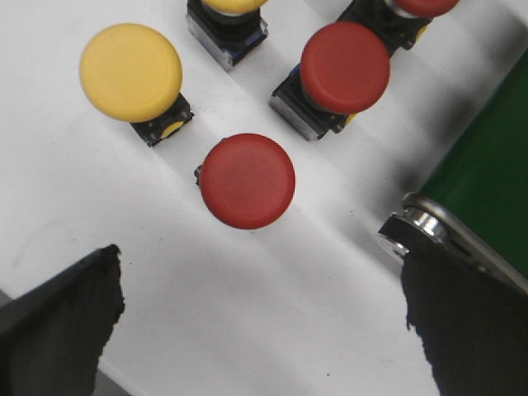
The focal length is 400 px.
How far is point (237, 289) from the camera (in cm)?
22.8
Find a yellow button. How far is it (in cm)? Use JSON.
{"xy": [130, 65], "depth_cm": 15.5}
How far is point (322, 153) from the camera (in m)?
0.24
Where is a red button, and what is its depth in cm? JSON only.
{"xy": [246, 173], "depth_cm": 15.9}
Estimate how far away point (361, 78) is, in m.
0.17
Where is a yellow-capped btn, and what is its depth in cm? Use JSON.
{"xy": [229, 28], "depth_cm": 19.8}
